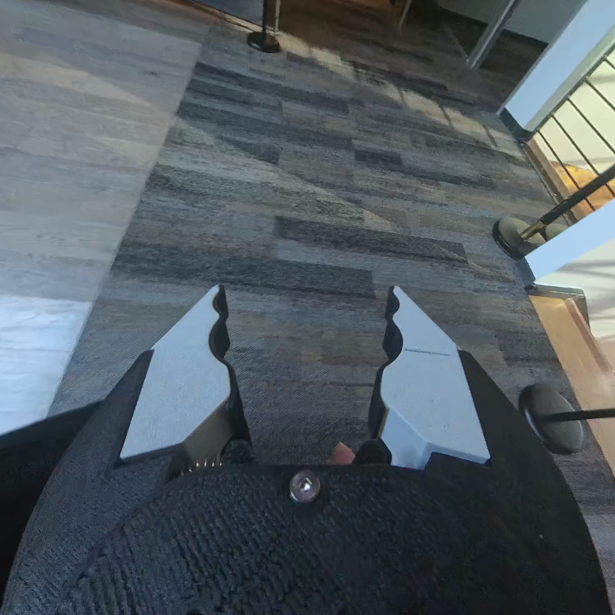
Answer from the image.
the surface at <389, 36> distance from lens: 266 cm
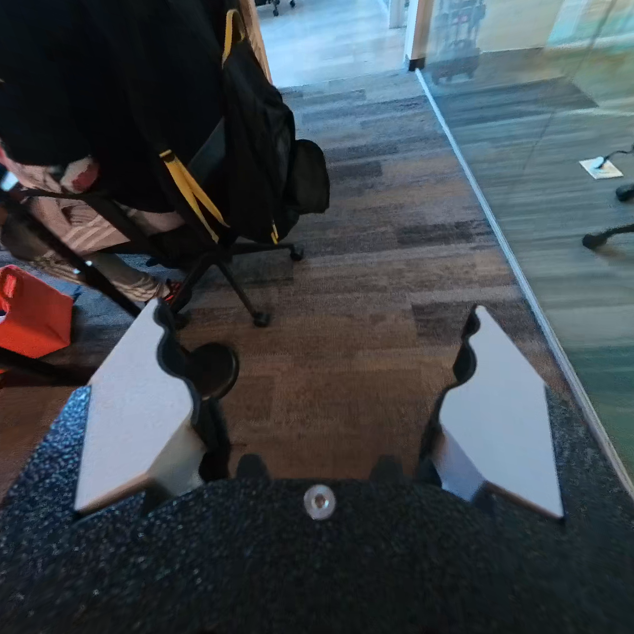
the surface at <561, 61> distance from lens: 126 cm
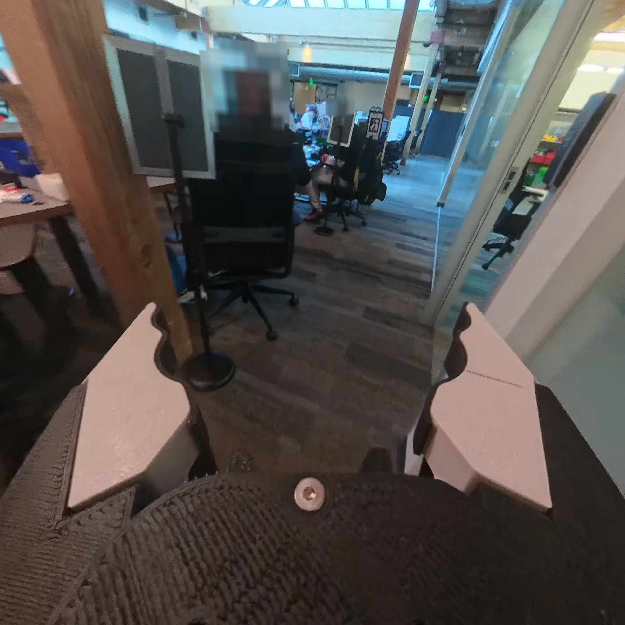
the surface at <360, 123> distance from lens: 342 cm
